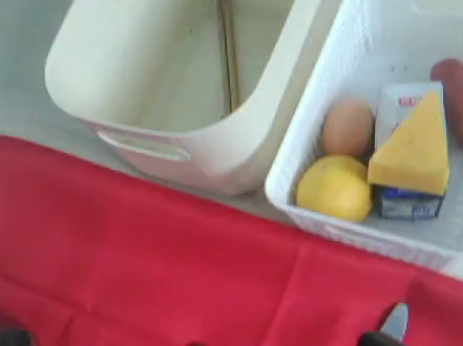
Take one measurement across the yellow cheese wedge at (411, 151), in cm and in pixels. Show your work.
True size ≈ 6.2 cm
Edges: (405, 189), (421, 100)
Size in the image = sqrt((421 - 405)^2 + (189 - 100)^2) = 90 px
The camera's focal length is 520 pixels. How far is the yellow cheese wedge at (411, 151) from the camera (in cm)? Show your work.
Distance = focal length * true size / size in the image = 520 * 6.2 / 90 = 35.8 cm
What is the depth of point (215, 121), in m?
0.506
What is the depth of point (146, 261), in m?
0.472
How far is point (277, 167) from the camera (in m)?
0.381
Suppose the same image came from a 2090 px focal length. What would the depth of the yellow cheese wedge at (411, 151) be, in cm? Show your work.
Distance = focal length * true size / size in the image = 2090 * 6.2 / 90 = 144.0 cm
